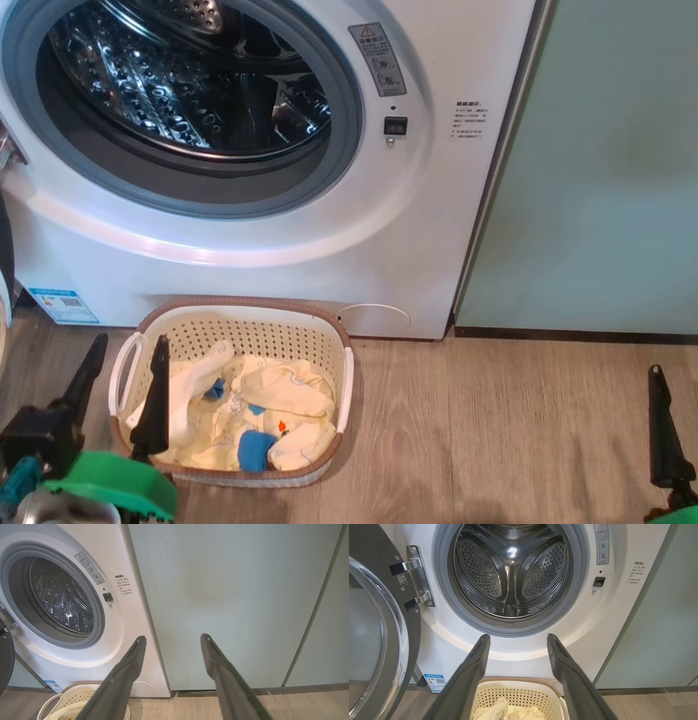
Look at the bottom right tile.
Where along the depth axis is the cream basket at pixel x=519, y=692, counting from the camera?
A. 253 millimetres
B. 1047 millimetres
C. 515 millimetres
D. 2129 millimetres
C. 515 millimetres

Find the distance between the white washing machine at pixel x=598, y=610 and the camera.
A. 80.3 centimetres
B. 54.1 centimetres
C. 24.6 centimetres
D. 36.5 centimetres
D. 36.5 centimetres

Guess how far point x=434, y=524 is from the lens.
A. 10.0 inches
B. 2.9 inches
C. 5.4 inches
A. 10.0 inches

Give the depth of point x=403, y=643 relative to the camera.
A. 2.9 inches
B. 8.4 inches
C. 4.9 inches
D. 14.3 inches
B. 8.4 inches

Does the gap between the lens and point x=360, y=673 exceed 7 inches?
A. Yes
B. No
A. Yes

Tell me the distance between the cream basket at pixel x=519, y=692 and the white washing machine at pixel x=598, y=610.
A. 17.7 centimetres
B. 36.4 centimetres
B. 36.4 centimetres

